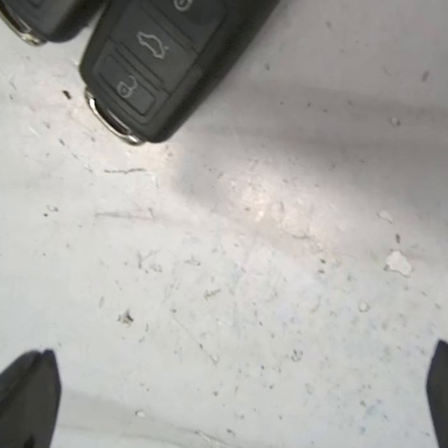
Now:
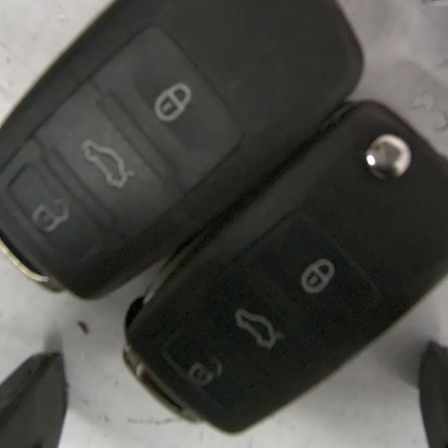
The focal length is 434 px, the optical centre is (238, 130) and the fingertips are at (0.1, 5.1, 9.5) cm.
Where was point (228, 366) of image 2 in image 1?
[138, 79]
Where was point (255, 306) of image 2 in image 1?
[147, 28]
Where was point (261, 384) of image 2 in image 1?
[159, 91]
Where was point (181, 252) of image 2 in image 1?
[105, 0]
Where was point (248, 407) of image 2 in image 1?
[157, 114]
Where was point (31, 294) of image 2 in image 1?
[31, 69]
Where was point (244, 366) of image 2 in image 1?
[150, 79]
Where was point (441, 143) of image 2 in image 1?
out of view
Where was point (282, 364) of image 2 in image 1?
[170, 70]
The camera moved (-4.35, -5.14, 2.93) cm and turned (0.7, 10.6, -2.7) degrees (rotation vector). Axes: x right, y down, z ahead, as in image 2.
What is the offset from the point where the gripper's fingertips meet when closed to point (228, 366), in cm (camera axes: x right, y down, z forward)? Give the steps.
In image 1: (138, 79)
Lens distortion: small
With the camera's turn undone = (138, 79) rotated by (-0.7, -10.6, 2.7) degrees = (51, 74)
Disparity in y = 74 - 366 = -292 px
Pixels from centre = 74 - 130 = -56 px
Depth = (focal length * move down - pixels from centre * move ahead) / disparity = (434 * (-5.14) - (-56) * 2.93) / (-292) = (-2230.76 - (-164.08)) / (-292) = -2066.68 / (-292) = 7.1 cm
Right of the camera: about -0.2 cm
Down from the camera: about 3.6 cm
Offset = (right, down, depth) - fingertips = (-0.2, 3.6, 7.1) - (0.1, 5.1, 9.5) = (-0.3, -1.5, -2.4) cm
If I closed now, would that point be between the fingertips? no
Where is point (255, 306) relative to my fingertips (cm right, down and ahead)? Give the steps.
In image 1: (147, 28)
Lens distortion: small
With the camera's turn undone = (147, 28) rotated by (-0.7, -10.6, 2.7) degrees = (64, 22)
Disparity in y = 22 - 306 = -284 px
Pixels from centre = 22 - 130 = -108 px
Depth = (focal length * move down - pixels from centre * move ahead) / disparity = (434 * (-5.14) - (-108) * 2.93) / (-284) = (-2230.76 - (-316.44)) / (-284) = -1914.32 / (-284) = 6.7 cm
Right of the camera = (x - centre x) * depth / focal length = (255 - 238) * 6.7 / 434 = 0.3 cm
Down from the camera = (y - centre y) * depth / focal length = (306 - 130) * 6.7 / 434 = 2.7 cm
Offset = (right, down, depth) - fingertips = (0.3, 2.7, 6.7) - (0.1, 5.1, 9.5) = (0.2, -2.4, -2.8) cm
If I closed now, would that point be between the fingertips? no
